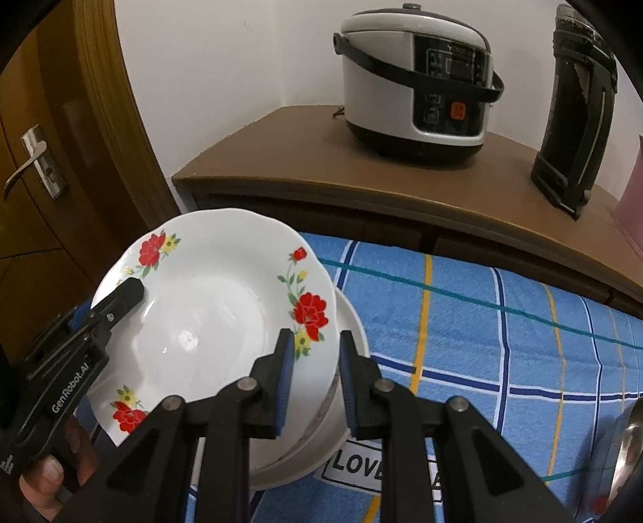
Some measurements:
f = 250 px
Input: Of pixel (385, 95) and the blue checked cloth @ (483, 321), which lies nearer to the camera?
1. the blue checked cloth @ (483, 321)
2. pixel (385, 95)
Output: 1
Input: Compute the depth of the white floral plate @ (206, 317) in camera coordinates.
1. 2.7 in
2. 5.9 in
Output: 2
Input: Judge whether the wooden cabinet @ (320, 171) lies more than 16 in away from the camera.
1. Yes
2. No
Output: 2
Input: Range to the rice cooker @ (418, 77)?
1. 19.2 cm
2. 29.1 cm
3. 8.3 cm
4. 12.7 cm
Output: 1
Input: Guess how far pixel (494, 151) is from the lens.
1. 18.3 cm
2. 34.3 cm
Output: 2
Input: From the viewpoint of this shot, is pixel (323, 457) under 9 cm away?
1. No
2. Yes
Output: 1
